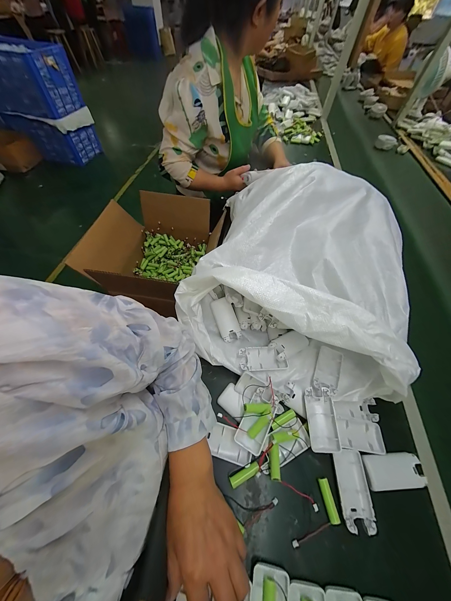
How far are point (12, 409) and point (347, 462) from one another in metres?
0.438

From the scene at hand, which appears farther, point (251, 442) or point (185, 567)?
point (251, 442)

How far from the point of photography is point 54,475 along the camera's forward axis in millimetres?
151

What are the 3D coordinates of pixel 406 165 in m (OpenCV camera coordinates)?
(0.880, -0.658, 0.984)

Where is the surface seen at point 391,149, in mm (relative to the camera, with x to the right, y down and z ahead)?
(838, -760, 1018)

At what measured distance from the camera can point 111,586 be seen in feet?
0.601

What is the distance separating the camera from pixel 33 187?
1.694 m

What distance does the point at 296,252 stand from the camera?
412mm

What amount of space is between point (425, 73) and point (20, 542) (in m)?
2.003

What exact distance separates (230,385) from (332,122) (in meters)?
2.061

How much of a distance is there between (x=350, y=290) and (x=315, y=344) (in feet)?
0.463

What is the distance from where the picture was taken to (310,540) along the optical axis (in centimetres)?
27.9

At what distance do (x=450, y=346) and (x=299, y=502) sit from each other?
63.8 centimetres

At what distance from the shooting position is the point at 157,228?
2.666 ft

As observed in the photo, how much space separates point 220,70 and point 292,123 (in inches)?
26.35

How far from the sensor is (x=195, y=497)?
0.260m

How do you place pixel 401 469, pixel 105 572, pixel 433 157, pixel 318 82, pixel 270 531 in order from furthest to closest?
pixel 318 82 → pixel 433 157 → pixel 401 469 → pixel 270 531 → pixel 105 572

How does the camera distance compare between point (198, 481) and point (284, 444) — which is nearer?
point (198, 481)

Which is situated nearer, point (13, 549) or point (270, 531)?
point (13, 549)

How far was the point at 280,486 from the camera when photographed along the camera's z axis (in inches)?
12.27

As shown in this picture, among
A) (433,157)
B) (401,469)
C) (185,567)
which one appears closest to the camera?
(185,567)

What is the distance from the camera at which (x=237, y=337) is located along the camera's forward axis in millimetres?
431

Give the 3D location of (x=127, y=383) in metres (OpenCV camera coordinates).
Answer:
(-0.086, 0.073, 0.179)
